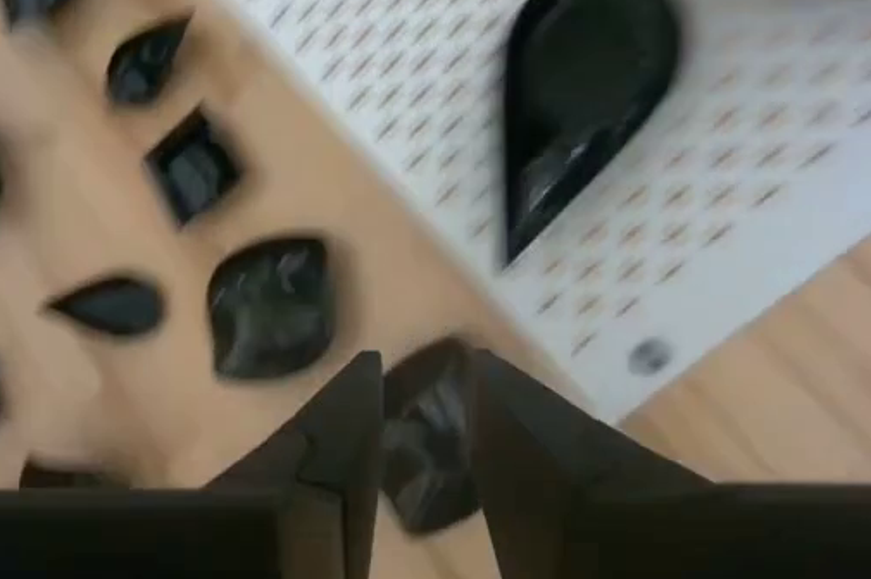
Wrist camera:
### If I wanted my jaws lined up with the glossy black teardrop plate at pixel x=594, y=43, how far would I slide sideways in millimetres? No need to be exact.
right: 53

### Along the approach vector, what's the offset from the TCP to the glossy black teardrop plate at pixel x=594, y=43 in millimetres? No need to be exact. Leave out the unit.
79

### For the gripper to line up with the glossy black teardrop plate at pixel x=594, y=43, what vertical move in the gripper's frame is needed in millimetres? No need to be exact.
up: 63

